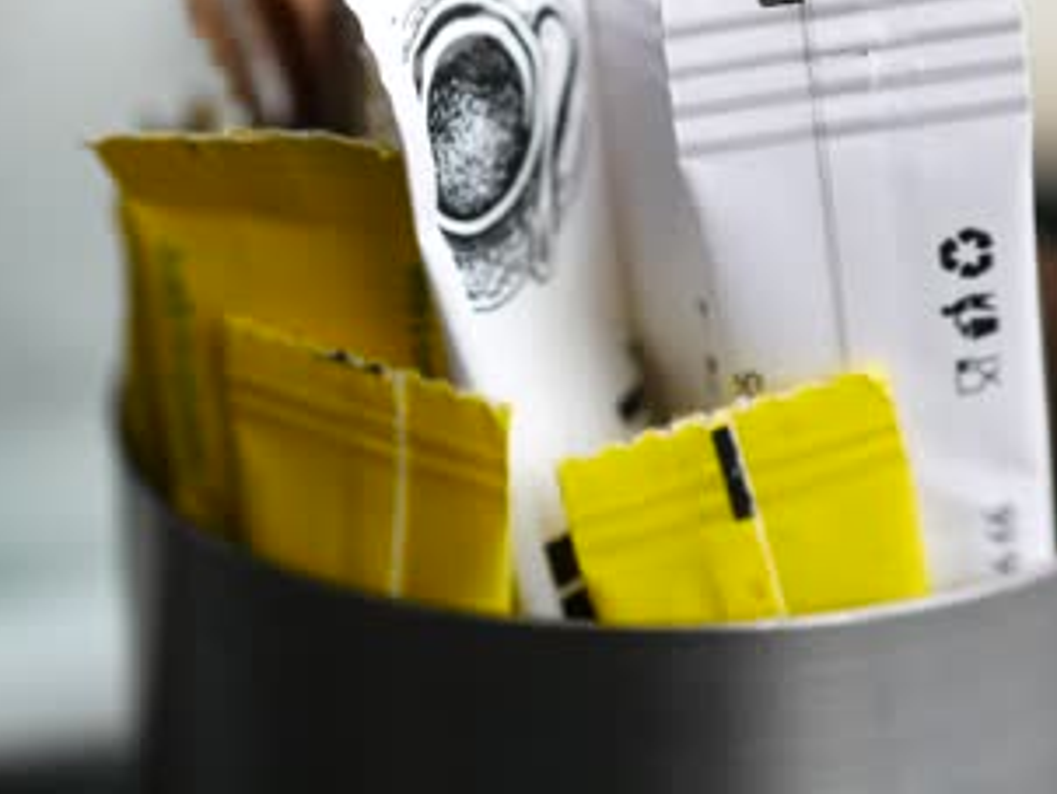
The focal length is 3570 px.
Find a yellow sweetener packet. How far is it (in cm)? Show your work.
Location: (264, 267)
Endpoints: (173, 494), (344, 141)
Span in the image = sqrt((344 - 173)^2 + (494 - 141)^2) = 392 px
Physical span ≈ 2.8 cm
Distance = focal length * physical span / span in the image = 3570 * 2.8 / 392 = 25.5 cm
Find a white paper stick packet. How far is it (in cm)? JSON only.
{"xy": [880, 208], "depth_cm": 23.8}
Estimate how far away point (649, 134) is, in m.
0.248
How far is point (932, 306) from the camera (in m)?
0.242
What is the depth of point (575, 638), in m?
0.240
